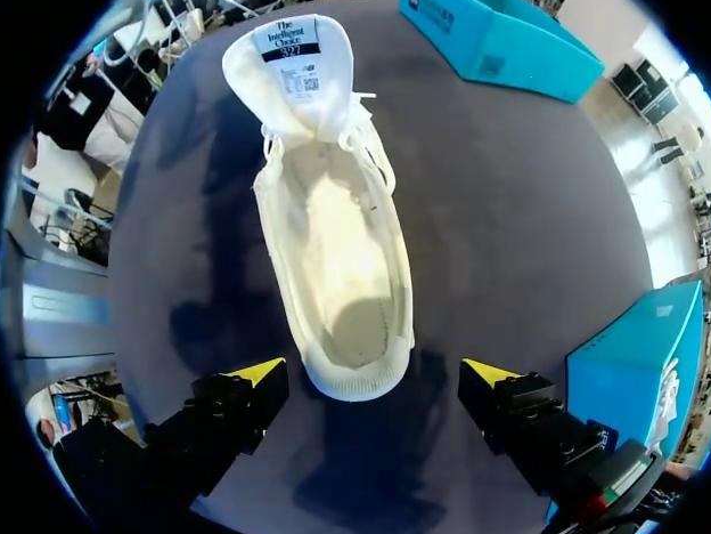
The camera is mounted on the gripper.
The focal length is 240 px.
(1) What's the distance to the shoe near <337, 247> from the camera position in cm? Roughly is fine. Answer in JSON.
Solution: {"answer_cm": 21}
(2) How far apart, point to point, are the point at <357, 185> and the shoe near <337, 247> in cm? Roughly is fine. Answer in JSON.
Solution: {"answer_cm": 6}
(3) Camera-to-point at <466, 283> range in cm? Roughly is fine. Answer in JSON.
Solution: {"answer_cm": 21}
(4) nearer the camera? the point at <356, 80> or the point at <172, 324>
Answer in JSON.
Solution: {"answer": "point at <172, 324>"}
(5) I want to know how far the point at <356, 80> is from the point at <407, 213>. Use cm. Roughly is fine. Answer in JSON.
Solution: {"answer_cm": 22}
